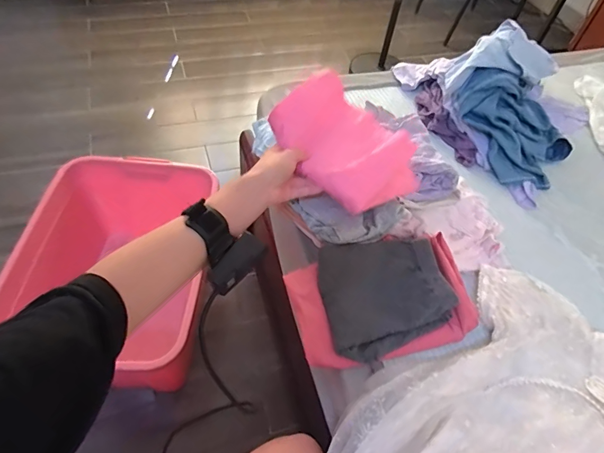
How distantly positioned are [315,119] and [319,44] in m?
1.67

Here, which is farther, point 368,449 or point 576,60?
point 576,60

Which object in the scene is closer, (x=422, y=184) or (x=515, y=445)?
(x=515, y=445)

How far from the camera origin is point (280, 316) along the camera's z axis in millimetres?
1076

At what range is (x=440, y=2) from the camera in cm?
225.1

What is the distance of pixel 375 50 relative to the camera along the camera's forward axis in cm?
200.6

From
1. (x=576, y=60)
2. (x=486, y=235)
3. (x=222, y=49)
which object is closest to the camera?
(x=486, y=235)

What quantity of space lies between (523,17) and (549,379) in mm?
2458

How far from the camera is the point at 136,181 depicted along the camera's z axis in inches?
44.65

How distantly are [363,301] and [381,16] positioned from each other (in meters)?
1.93

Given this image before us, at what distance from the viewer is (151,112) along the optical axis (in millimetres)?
1644

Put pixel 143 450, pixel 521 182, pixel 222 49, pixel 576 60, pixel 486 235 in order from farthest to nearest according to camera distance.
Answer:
pixel 222 49 > pixel 576 60 > pixel 143 450 > pixel 521 182 > pixel 486 235

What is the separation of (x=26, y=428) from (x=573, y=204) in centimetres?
87.1

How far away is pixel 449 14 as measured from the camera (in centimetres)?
217.4

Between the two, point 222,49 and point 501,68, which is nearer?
point 501,68

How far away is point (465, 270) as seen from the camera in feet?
2.10

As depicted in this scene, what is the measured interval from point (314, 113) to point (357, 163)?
11.1cm

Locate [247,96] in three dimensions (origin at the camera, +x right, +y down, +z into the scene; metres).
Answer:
(-0.244, -0.580, 1.833)

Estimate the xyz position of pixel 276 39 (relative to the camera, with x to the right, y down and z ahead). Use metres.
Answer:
(-0.129, -0.958, 2.115)

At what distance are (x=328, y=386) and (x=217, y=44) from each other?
74.73 inches

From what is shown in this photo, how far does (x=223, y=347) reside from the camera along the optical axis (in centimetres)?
111.0

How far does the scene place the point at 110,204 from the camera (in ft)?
3.66

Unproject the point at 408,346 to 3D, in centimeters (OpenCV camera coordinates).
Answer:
(14.7, 16.6, 56.8)
